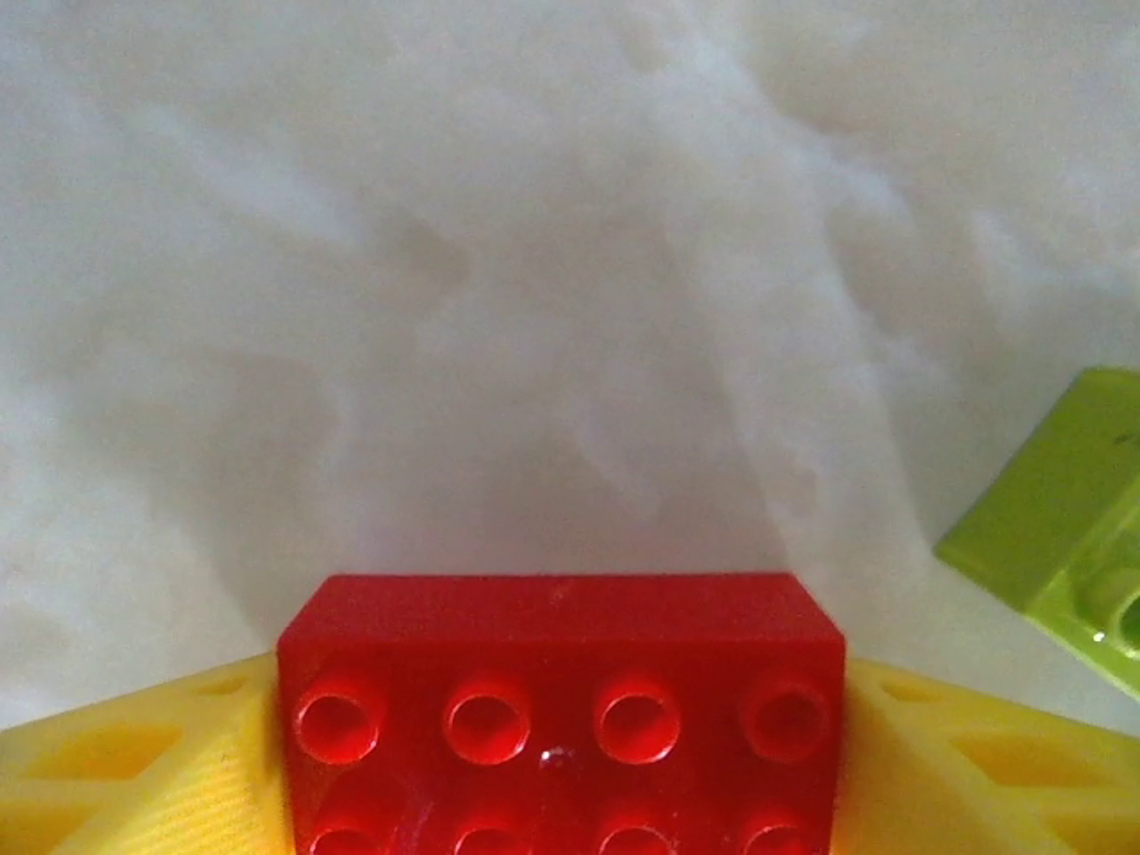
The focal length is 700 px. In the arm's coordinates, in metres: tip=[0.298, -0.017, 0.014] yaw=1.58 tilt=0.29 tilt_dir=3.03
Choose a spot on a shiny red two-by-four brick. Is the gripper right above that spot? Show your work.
Shiny red two-by-four brick: pixel (472, 713)
Going straight down, the gripper lands at: (564, 689)
Error right in the image ≈ -0.011 m
Error up in the image ≈ 0.006 m (as if seen from straight overhead; perspective puts the point's pixel below the landing spot)
Image right, in the arm's axes = (cos(yaw), sin(yaw)) = (cos(1.58), sin(1.58)) = (-0.009, 1.000)
Image up, in the arm's axes = (-sin(yaw), cos(yaw)) = (-1.000, -0.009)
Move = error right * image right + error up * image up = -0.011 * (-0.009, 1.000) + 0.006 * (-1.000, -0.009) = (-0.006, -0.011) m
New position = tip + move = (0.298, -0.017) + (-0.006, -0.011) = (0.292, -0.028) m
Length of the move = sqrt((-0.006)^2 + (-0.011)^2) = 0.013 m
Lined up (within 0.02 m)? 0.013 < 0.02, so yes
